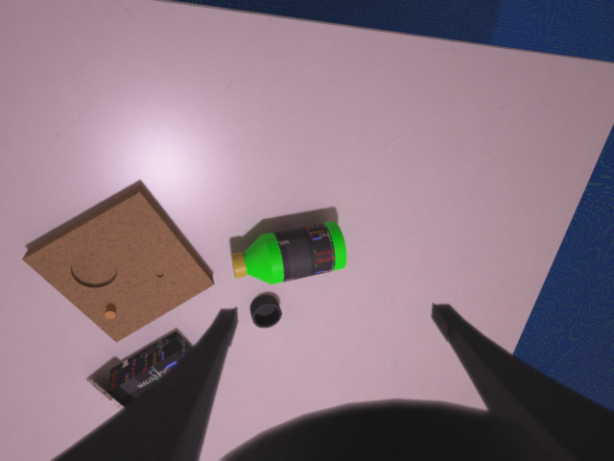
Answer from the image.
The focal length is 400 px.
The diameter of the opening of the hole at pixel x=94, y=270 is 4.6 centimeters.
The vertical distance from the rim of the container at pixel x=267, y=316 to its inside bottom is 2.0 centimeters.
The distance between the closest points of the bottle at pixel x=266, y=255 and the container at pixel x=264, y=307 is 4.5 centimeters.
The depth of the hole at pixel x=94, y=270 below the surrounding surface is 0.6 centimeters.
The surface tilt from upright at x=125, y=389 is 89°.
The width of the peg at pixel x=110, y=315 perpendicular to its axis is 1.1 centimeters.
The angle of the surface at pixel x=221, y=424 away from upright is 90°.
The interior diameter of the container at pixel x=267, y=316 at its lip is 3.5 centimeters.
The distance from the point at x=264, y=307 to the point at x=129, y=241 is 20.5 centimeters.
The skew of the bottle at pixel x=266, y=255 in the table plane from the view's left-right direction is 2°.
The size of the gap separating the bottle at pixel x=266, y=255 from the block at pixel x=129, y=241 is 2.9 centimeters.
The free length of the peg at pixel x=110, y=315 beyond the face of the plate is 1.2 centimeters.
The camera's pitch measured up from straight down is 33°.
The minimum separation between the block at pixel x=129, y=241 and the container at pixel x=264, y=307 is 7.1 centimeters.
